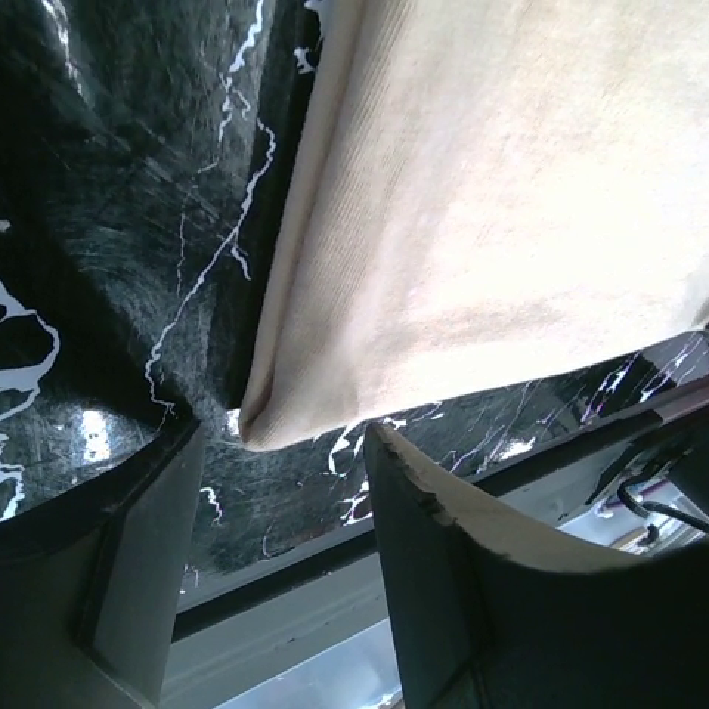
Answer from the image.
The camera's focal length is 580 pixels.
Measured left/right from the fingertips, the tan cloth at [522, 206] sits 5.9 cm right.
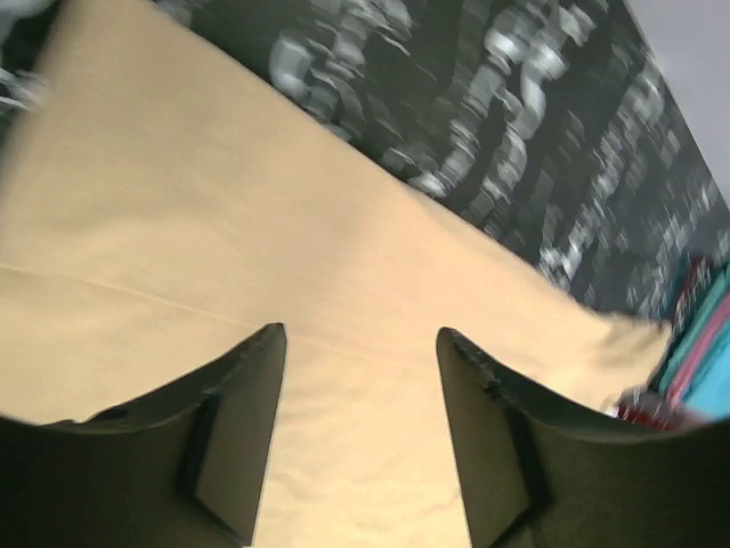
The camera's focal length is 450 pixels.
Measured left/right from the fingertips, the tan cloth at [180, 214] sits 9.0 cm left.
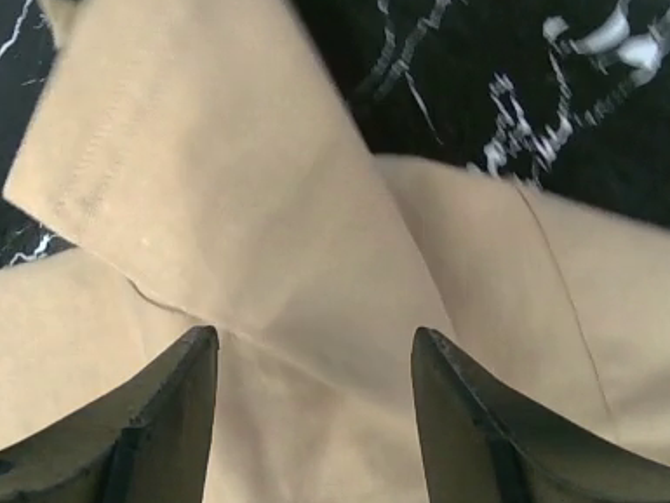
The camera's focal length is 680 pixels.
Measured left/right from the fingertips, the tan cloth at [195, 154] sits 2.8 cm left.
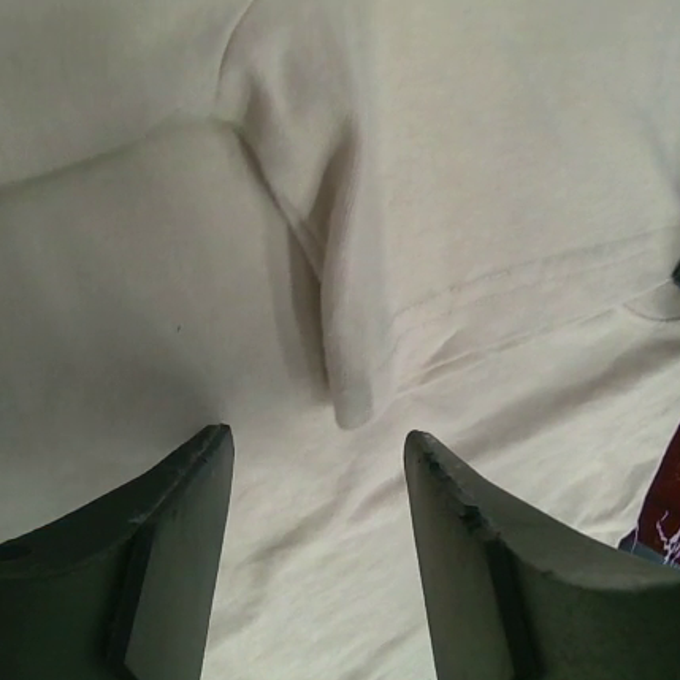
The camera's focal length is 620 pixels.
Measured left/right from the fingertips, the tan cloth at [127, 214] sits 3.7 cm left.
